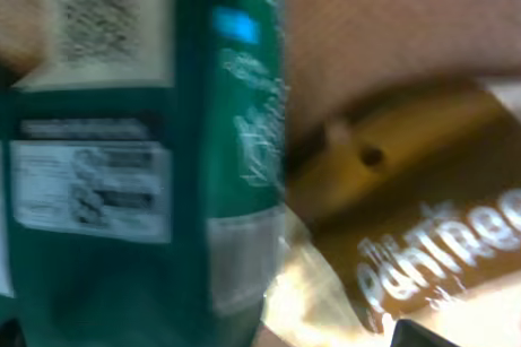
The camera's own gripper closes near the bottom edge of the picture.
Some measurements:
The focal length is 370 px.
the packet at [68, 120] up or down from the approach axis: up
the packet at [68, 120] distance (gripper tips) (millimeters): 64
